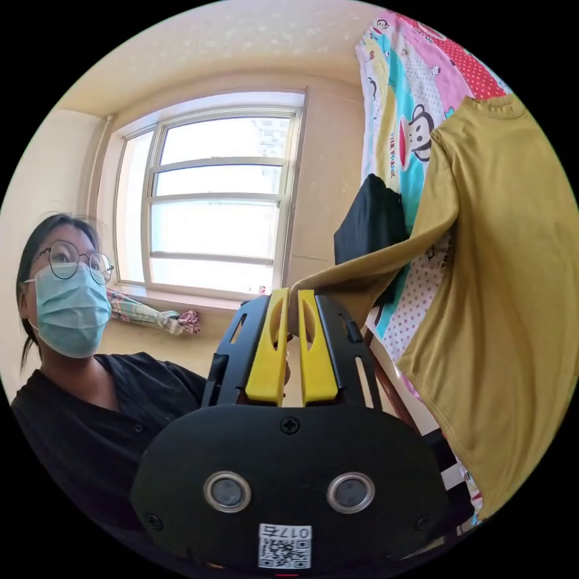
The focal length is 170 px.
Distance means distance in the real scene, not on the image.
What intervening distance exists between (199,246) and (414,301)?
1.340m

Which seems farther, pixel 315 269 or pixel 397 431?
pixel 315 269

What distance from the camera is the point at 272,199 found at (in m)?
1.023

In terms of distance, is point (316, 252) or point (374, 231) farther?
point (316, 252)

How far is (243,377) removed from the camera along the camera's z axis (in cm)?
6.4

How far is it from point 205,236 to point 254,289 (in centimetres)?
55.5

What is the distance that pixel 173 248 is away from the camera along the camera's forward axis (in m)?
1.150

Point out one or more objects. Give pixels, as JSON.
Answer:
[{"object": "yellow shirt", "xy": [512, 253]}]

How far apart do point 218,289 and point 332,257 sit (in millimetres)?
885

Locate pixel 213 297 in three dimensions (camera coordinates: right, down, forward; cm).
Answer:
(-61.1, 1.4, 127.8)

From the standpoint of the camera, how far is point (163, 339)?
43.40 inches

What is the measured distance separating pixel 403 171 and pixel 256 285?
1.144m

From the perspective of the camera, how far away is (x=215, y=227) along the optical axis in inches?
43.49

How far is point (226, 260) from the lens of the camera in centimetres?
119.5

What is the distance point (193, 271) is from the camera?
1.226 meters

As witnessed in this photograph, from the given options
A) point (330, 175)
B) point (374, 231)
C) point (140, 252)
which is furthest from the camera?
point (140, 252)

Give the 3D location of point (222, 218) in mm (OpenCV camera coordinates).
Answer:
(-479, -554, 1082)

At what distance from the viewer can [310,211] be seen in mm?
913
